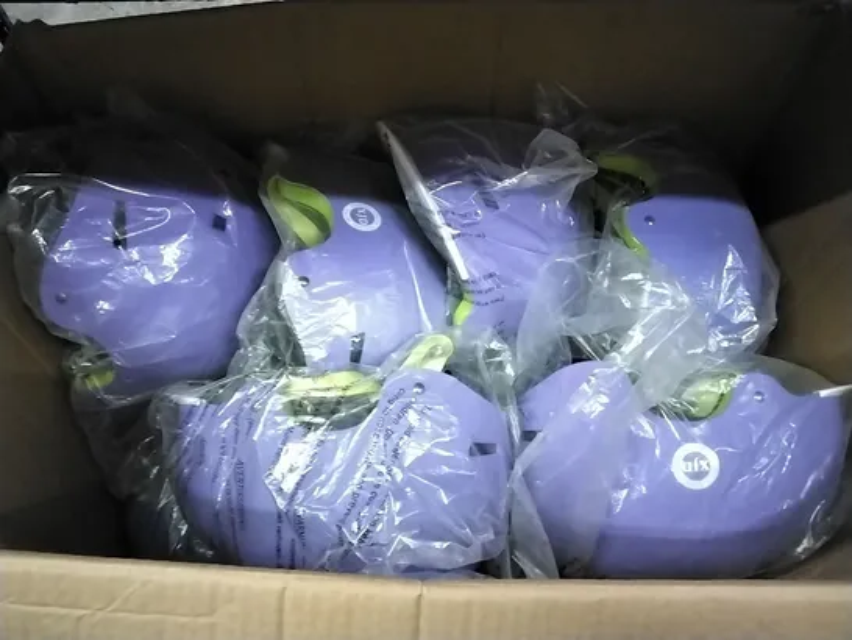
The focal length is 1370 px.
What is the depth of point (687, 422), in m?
1.035
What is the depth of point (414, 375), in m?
1.016
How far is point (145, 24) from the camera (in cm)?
112.1
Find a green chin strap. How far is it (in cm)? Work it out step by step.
Position in the image: (356, 383)
Edges: (289, 406), (453, 348)
Span in pixels = sqrt((453 - 289)**2 + (406 - 348)**2) = 174 px
Actual span ~ 13.0 cm
Distance = focal length * actual span / span in pixels = 1370 * 13.0 / 174 = 102.4 cm
